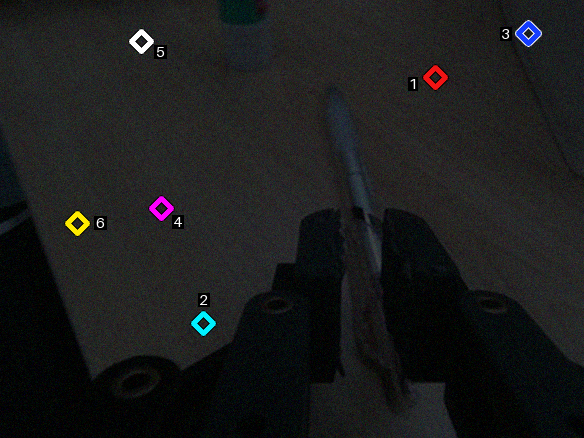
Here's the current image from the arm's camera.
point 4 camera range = 6.2 inches
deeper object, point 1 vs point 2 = point 1
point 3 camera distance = 8.2 inches
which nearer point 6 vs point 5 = point 6
